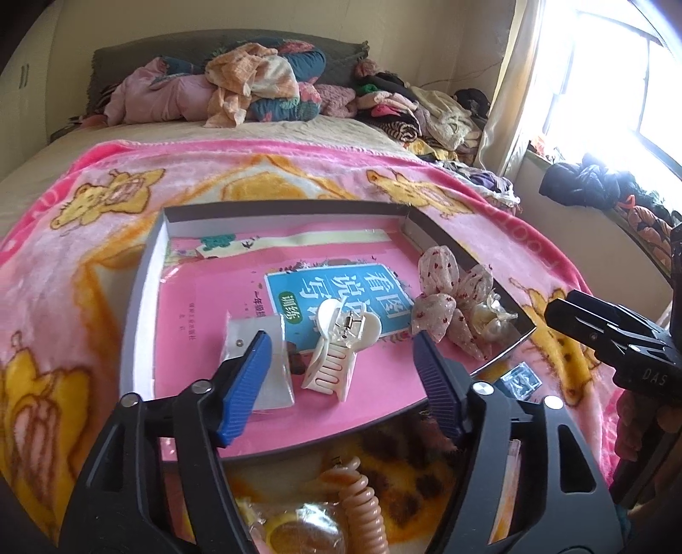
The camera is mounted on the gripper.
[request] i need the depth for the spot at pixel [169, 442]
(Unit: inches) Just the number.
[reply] 3.8
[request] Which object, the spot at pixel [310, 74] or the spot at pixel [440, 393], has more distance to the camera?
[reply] spot at pixel [310, 74]
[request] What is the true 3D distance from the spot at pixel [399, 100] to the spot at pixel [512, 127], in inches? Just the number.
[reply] 31.5
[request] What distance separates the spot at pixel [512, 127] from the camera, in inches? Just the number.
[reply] 50.7
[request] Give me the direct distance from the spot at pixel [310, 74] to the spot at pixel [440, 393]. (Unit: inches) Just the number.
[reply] 54.7
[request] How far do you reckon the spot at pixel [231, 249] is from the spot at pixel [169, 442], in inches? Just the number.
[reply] 7.3
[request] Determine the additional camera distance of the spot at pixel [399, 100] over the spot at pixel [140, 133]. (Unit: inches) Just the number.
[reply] 26.7
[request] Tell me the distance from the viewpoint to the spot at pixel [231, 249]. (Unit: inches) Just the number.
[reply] 9.5
